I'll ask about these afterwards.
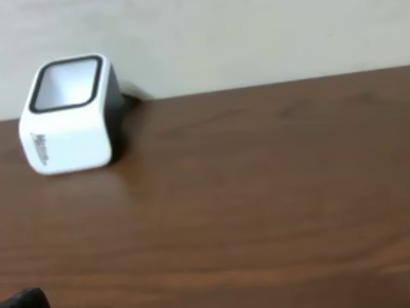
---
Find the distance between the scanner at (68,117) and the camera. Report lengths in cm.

Roughly 49.0 cm from the viewpoint.

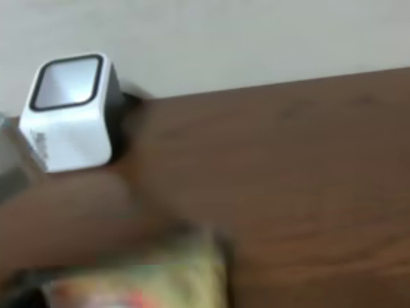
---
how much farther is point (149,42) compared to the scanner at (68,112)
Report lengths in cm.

Around 10.9 cm deeper.

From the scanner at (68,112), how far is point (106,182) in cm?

It comes to 7.9 cm.

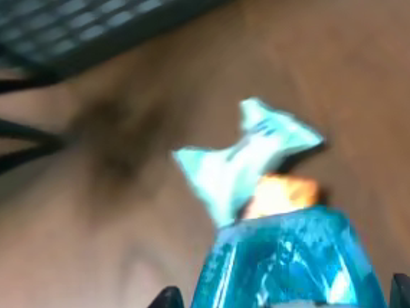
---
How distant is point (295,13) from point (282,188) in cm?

About 24.7 cm, straight-line.

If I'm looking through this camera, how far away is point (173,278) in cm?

Point (173,278) sits about 43.4 cm away.

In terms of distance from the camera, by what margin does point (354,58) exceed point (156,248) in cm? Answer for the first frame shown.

Approximately 19.6 cm.

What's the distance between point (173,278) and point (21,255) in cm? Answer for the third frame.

16.2 cm or so.

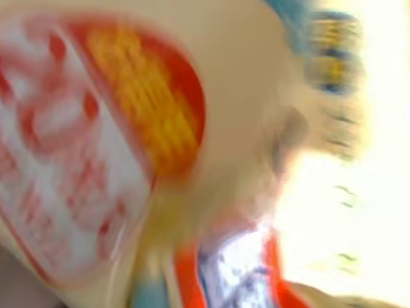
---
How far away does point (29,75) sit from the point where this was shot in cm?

Roughly 10.3 cm.

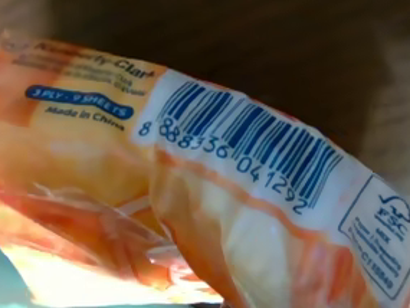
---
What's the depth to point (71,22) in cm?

The camera is 9.0 cm from point (71,22).

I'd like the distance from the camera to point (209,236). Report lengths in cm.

6.1 cm, roughly.

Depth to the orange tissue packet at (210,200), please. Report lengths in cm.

Looks like 6.1 cm.

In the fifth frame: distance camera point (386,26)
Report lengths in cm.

Looks like 6.9 cm.

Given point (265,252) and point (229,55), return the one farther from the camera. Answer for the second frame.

It would be point (229,55).

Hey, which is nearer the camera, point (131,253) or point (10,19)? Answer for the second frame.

Point (131,253) is nearer the lens.

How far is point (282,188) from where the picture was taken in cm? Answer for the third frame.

41.4 cm or so.

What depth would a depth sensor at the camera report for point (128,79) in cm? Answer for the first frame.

It's roughly 63.2 cm from the lens.

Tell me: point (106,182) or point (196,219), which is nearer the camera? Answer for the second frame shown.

Point (196,219) is closest.

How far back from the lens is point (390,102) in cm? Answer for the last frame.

7.6 cm, roughly.

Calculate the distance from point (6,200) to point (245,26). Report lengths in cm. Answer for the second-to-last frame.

Around 6.7 cm, point to point.

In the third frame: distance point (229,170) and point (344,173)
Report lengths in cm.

Looks like 11.2 cm.

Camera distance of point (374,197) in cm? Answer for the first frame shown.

I'd say 37.4 cm.

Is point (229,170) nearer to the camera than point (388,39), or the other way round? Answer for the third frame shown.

It looks like point (229,170) is nearer.

